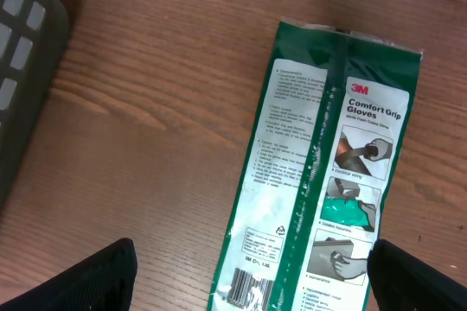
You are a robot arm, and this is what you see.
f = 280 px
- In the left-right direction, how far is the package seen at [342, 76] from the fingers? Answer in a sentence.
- To be in line with the package seen at [342, 76], the fingertips should slide 8.6 centimeters to the right.
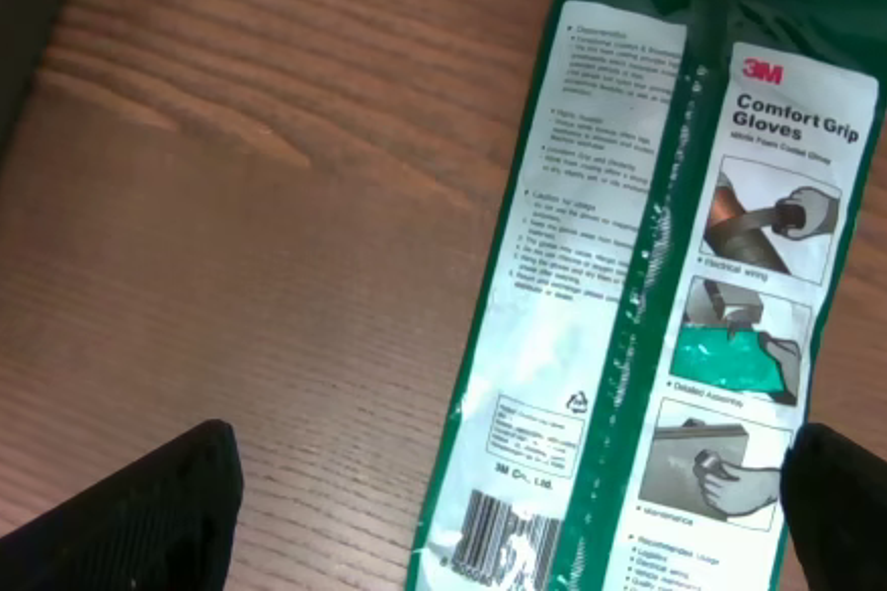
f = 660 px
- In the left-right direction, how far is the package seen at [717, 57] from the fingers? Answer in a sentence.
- To be in line with the package seen at [717, 57], the fingertips should slide 8.3 centimeters to the right.
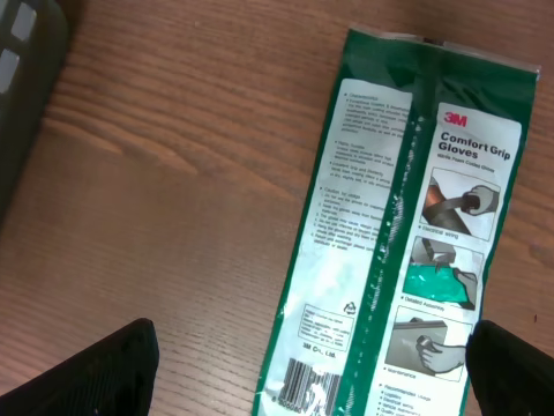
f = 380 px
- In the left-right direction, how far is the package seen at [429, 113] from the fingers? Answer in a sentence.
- To be in line with the package seen at [429, 113], the fingertips should slide 8.3 centimeters to the right.
